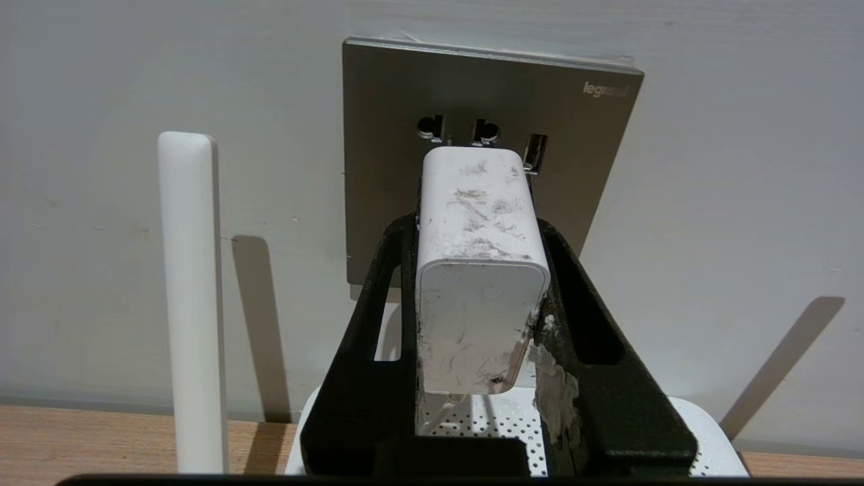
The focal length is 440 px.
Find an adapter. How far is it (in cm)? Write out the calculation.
Location: (481, 270)
Endpoints: (416, 270), (549, 270)
Span in the image = 549 - 416 = 133 px
Physical span ~ 3.0 cm
Depth = focal length * physical span / span in the image = 440 * 3.0 / 133 = 9.9 cm
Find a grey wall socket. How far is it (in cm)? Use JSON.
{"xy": [385, 155], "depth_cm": 14.3}
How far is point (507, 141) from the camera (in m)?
0.140
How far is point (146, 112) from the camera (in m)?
0.142
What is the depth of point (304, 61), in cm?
13.4
